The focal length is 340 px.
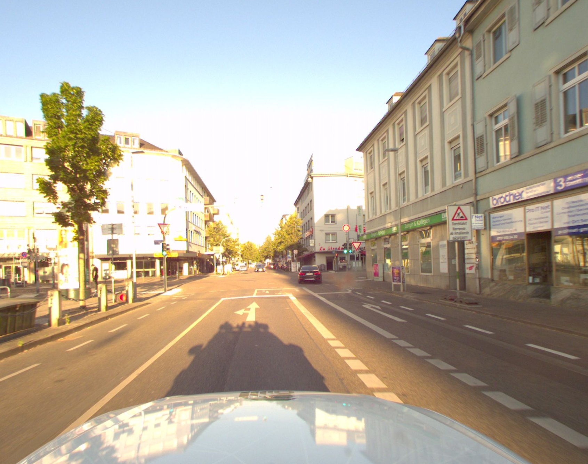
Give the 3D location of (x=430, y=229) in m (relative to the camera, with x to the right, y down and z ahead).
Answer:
(7.02, -0.09, 18.56)

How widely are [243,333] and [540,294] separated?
422 inches

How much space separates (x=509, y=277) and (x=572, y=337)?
712cm

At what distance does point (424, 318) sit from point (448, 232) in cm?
388

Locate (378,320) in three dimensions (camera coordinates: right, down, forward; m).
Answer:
(2.21, 2.36, 9.09)

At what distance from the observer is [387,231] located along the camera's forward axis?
23.6m

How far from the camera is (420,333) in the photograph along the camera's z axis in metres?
7.51

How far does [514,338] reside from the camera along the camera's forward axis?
7.10 meters

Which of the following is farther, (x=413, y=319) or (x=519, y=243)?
(x=519, y=243)

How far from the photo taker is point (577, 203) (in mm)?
12947

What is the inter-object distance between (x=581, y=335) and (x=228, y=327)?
7.32m

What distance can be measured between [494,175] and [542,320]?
7342 millimetres

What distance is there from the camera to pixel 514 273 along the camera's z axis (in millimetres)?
14288

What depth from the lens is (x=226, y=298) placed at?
15300 millimetres

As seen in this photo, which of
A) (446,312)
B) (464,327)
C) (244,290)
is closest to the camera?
(464,327)

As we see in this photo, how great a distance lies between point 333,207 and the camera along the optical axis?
191 feet

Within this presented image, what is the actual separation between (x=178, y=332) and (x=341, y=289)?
530 inches

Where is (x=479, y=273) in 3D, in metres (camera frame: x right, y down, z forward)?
(7.54, 1.76, 14.60)

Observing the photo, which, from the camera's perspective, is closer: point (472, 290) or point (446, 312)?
point (446, 312)

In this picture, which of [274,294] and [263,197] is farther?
[263,197]

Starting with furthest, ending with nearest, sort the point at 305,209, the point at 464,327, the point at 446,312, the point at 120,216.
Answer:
the point at 305,209, the point at 120,216, the point at 446,312, the point at 464,327

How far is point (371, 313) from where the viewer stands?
10.6 m

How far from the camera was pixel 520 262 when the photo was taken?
14.5 meters
